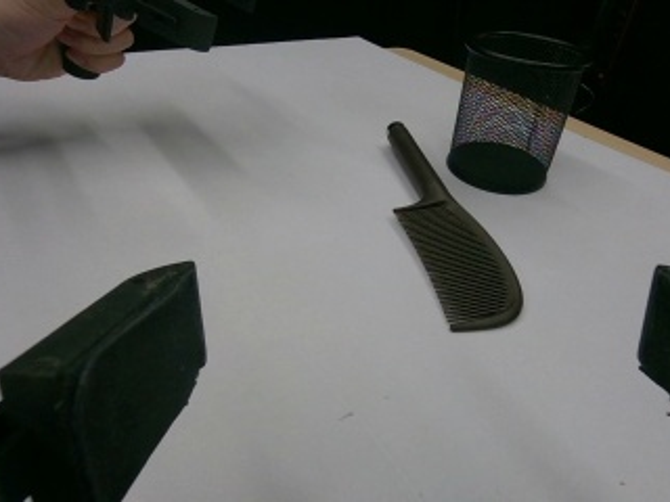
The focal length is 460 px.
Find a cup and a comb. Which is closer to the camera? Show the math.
Cup: pixel (526, 67), depth ≈ 29.2 cm
Comb: pixel (470, 272), depth ≈ 26.0 cm
Depths: 26.0 < 29.2
Answer: comb
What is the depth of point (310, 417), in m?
0.186
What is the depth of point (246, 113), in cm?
42.4
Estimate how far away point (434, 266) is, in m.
0.266
